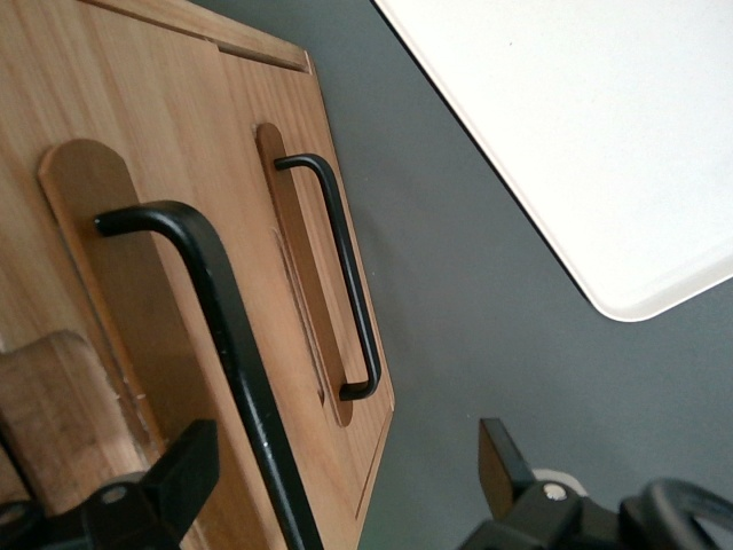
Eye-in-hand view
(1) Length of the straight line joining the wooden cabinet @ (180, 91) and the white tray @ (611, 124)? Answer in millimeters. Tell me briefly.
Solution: 304 millimeters or so.
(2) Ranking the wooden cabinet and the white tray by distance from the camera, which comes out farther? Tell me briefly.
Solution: The farther one is the white tray.
